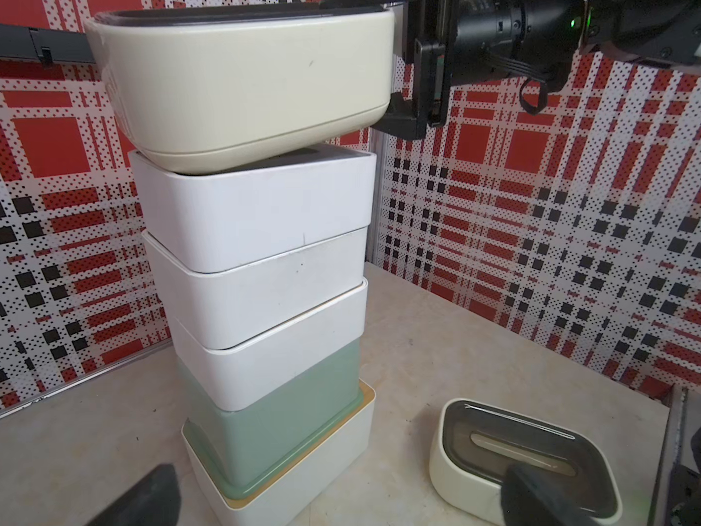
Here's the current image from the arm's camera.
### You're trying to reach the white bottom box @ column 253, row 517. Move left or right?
Left.

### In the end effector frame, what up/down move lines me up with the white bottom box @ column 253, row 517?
247 millimeters down.

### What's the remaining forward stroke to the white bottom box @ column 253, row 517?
139 millimeters.

